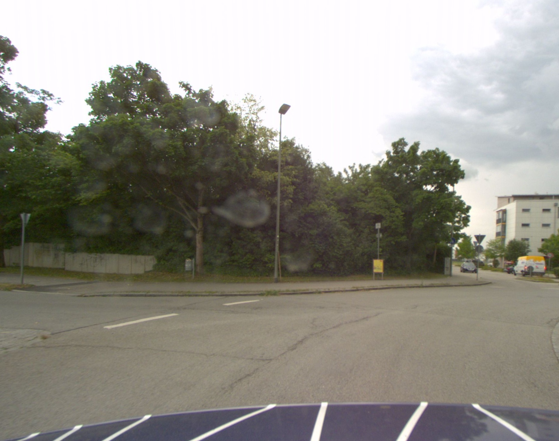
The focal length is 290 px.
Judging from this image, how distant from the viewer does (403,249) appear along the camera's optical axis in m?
20.7

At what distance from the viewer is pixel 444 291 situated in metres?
13.3

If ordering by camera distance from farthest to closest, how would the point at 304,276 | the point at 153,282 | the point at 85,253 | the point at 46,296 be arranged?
the point at 85,253 → the point at 304,276 → the point at 153,282 → the point at 46,296

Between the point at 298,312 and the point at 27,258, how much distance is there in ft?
78.8

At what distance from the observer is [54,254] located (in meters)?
22.7

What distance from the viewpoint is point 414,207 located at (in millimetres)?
17925

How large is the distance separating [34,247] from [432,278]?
2838 cm

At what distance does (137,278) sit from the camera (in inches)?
644

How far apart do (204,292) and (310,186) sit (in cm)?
995

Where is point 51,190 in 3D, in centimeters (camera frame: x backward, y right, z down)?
(-1653, -1079, -133)

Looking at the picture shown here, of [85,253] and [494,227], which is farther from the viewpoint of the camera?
[494,227]

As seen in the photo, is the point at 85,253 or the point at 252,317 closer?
the point at 252,317

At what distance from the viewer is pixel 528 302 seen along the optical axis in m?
9.41

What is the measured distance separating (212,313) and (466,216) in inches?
962

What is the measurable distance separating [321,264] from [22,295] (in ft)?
40.5

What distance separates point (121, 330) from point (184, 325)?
1.22 m

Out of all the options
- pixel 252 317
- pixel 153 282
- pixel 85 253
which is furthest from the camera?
pixel 85 253

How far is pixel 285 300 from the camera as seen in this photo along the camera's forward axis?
10.4 metres

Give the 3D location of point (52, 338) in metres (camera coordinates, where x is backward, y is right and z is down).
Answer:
(-6.03, -4.16, 2.24)

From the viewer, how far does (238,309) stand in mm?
8647

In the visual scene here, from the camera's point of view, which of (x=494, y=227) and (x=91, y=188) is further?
(x=494, y=227)

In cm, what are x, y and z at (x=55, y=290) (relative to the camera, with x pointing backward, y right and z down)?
(-1254, -839, 276)

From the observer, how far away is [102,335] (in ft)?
20.4
